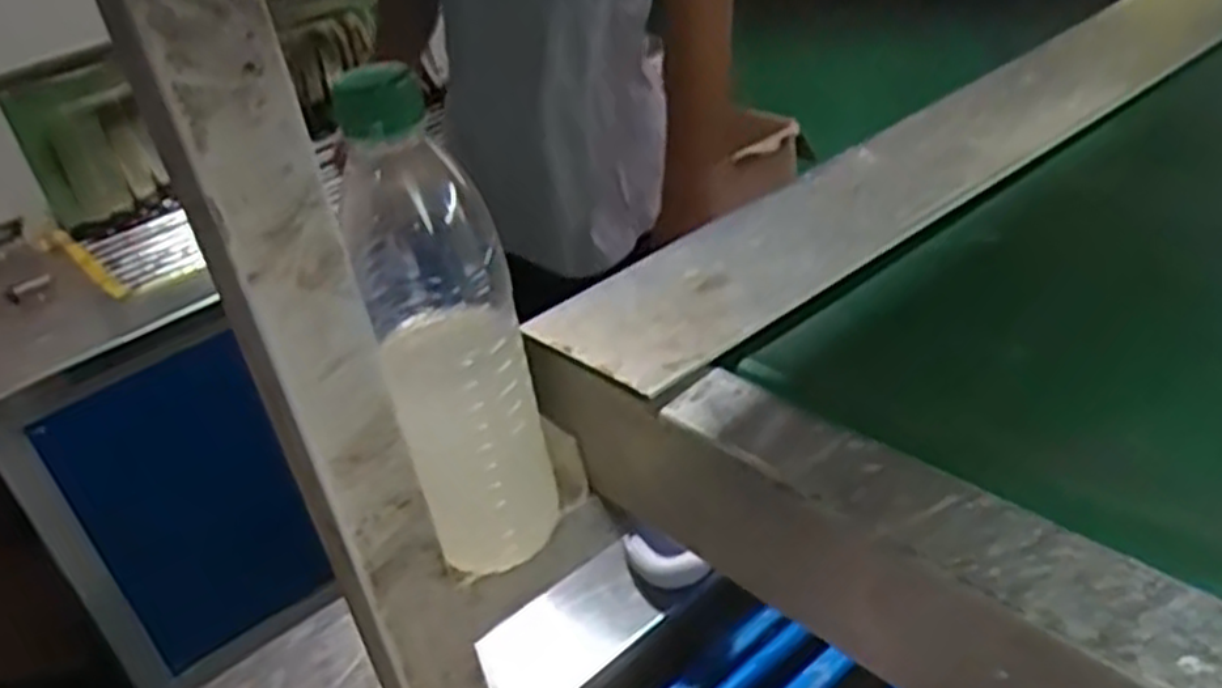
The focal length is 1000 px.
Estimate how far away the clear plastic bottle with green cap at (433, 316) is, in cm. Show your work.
Opposite edges: (365, 64), (514, 568)
Actual span ~ 22.1 cm
Span in the image = sqrt((514 - 365)**2 + (568 - 64)**2) = 526 px
Depth = focal length * actual span / span in the image = 1000 * 22.1 / 526 = 42.0 cm
